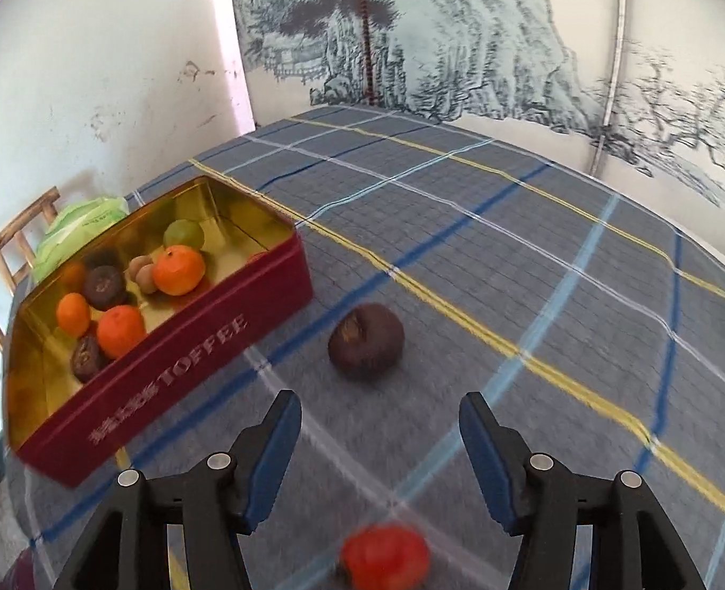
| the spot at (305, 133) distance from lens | 48.4 centimetres |
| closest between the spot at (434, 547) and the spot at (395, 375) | the spot at (434, 547) |
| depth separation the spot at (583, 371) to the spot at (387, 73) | 42.5 centimetres |
